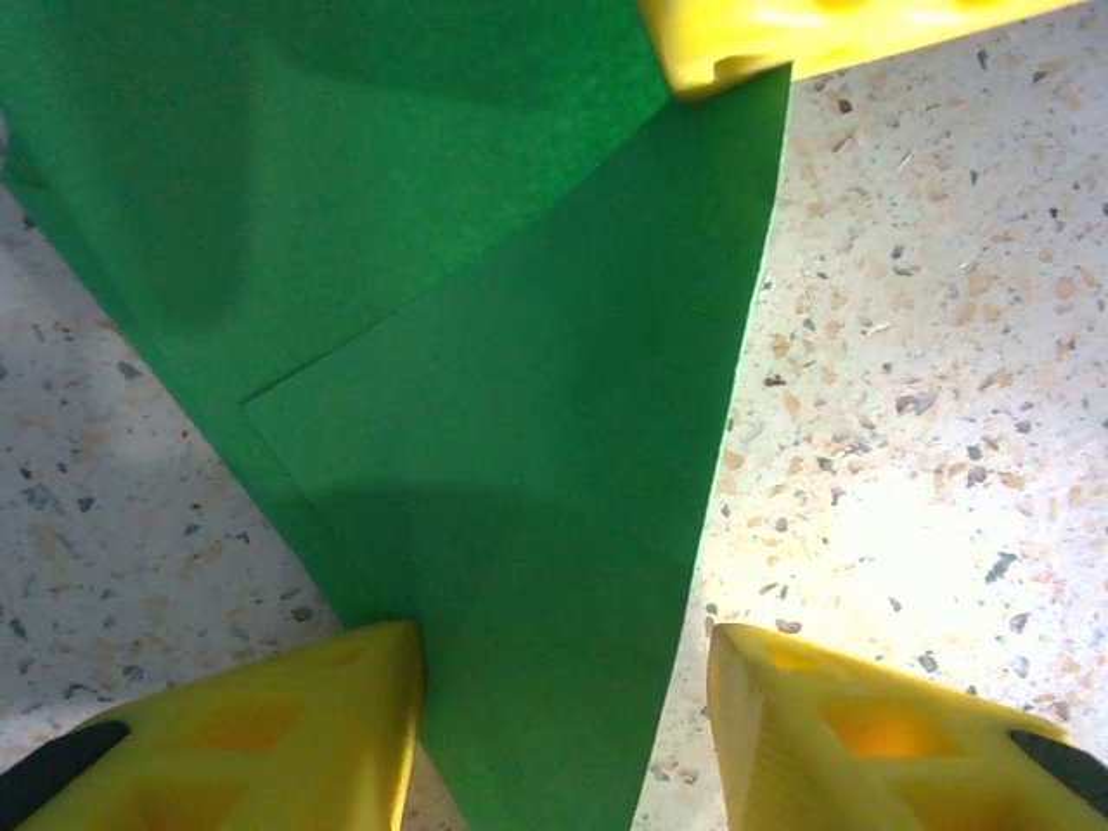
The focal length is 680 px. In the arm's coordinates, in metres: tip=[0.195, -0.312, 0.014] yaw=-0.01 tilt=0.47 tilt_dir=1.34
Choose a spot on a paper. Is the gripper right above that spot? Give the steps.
Paper: at (563, 727)
Going straight down, the gripper lands at: (560, 652)
Offset right in the picture: about 0.001 m
Offset up in the picture: about -0.011 m
Picture right, in the arm's axes = (cos(yaw), sin(yaw)) = (cos(-0.01), sin(-0.01)) = (1.000, -0.010)
Picture up, in the arm's axes = (-sin(yaw), cos(yaw)) = (0.010, 1.000)
Move = offset right * picture right + offset up * picture up = 0.001 * (1.000, -0.010) + (-0.011) * (0.010, 1.000) = (0.001, -0.011) m
New position = tip + move = (0.195, -0.312) + (0.001, -0.011) = (0.196, -0.323) m
Length of the move = sqrt(0.001^2 + (-0.011)^2) = 0.011 m
Lined up (within 0.02 m)? 0.011 < 0.02, so yes
